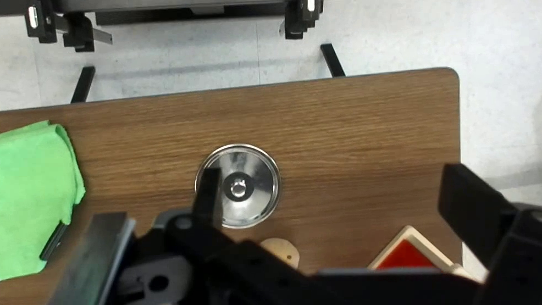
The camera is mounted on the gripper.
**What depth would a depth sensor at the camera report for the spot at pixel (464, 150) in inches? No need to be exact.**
48 inches

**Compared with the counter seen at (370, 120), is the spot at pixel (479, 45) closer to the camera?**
No

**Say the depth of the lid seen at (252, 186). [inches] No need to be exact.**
18 inches

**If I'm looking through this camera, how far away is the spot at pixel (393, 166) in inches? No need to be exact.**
19 inches

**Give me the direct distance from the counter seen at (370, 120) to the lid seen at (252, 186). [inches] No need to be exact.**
6 inches

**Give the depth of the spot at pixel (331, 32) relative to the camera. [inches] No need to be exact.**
44 inches

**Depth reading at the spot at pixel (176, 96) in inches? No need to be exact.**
17 inches

